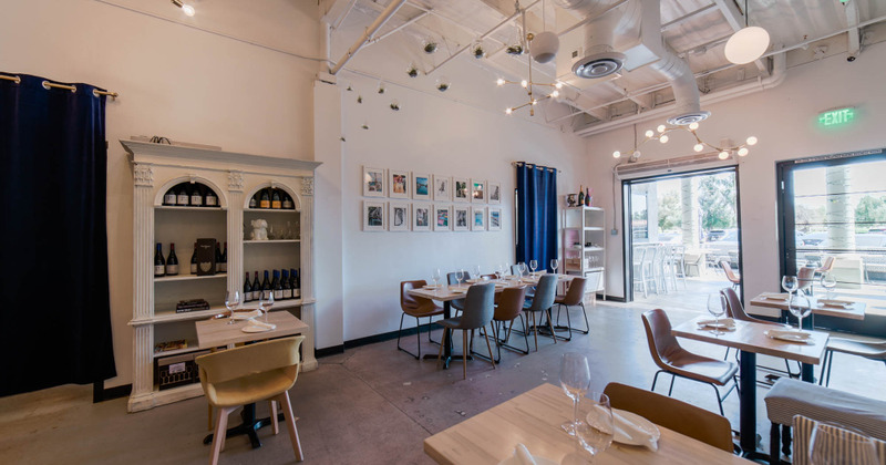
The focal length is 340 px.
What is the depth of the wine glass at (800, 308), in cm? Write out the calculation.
Edges: (801, 291), (801, 330)
Physical size: about 29.5 cm
Size in pixels = 330 - 291 = 39 px
Distance = focal length * physical size / size in pixels = 340 * 29.5 / 39 = 257.2 cm
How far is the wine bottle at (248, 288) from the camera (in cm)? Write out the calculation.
Edges: (246, 271), (248, 302)
Physical size: about 34.1 cm
Size in pixels = sqrt((248 - 246)^2 + (302 - 271)^2) = 31 px
Distance = focal length * physical size / size in pixels = 340 * 34.1 / 31 = 374.0 cm
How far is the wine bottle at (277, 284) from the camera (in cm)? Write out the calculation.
Edges: (275, 269), (278, 299)
Physical size: about 34.7 cm
Size in pixels = sqrt((278 - 275)^2 + (299 - 269)^2) = 30 px
Distance = focal length * physical size / size in pixels = 340 * 34.7 / 30 = 393.3 cm
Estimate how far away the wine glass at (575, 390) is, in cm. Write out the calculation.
Edges: (575, 352), (575, 435)
Physical size: about 28.2 cm
Size in pixels = 435 - 352 = 83 px
Distance = focal length * physical size / size in pixels = 340 * 28.2 / 83 = 115.5 cm
